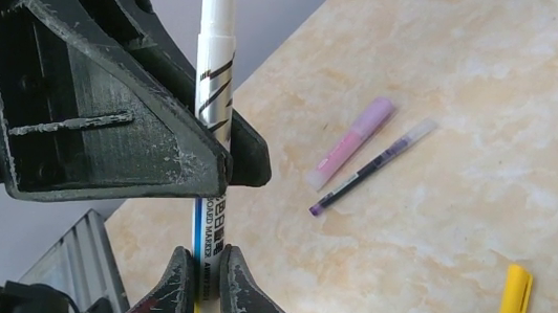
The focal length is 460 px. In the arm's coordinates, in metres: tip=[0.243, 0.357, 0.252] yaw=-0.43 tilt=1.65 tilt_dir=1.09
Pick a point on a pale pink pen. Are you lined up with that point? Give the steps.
Pale pink pen: at (377, 112)
Where the gripper would land if lowered vertically: (212, 255)
Error right in the picture ≈ 0.049 m
Error up in the picture ≈ 0.291 m
Picture right, in the arm's axes = (cos(yaw), sin(yaw)) = (cos(-0.43), sin(-0.43)) = (0.909, -0.417)
Picture up, in the arm's axes = (-sin(yaw), cos(yaw)) = (0.417, 0.909)
Move = error right · picture right + error up · picture up = 0.049 · (0.909, -0.417) + 0.291 · (0.417, 0.909) = (0.166, 0.244) m
Goal = tip + move = (0.243, 0.357) + (0.166, 0.244) = (0.409, 0.601) m
Length of the move = √(0.166² + 0.244²) = 0.295 m
Lined up (within 0.02 m)? 0.295 ≥ 0.02, so no
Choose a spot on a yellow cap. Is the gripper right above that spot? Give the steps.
Yellow cap: at (519, 280)
Where the gripper would land if lowered vertically: (212, 255)
Error right in the picture ≈ 0.090 m
Error up in the picture ≈ 0.081 m, after correcting for the viewing angle (in raw pixels, the point is below the landing spot)
Picture right, in the arm's axes = (cos(yaw), sin(yaw)) = (cos(-0.43), sin(-0.43)) = (0.909, -0.417)
Picture up, in the arm's axes = (-sin(yaw), cos(yaw)) = (0.417, 0.909)
Move = error right · picture right + error up · picture up = 0.090 · (0.909, -0.417) + 0.081 · (0.417, 0.909) = (0.116, 0.036) m
Goal = tip + move = (0.243, 0.357) + (0.116, 0.036) = (0.359, 0.393) m
Length of the move = √(0.116² + 0.036²) = 0.121 m
Lined up (within 0.02 m)? 0.121 ≥ 0.02, so no
